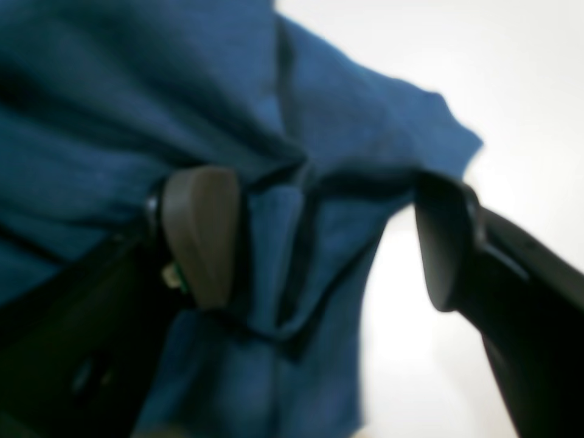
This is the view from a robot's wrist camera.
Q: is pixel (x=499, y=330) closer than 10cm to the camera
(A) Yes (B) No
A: A
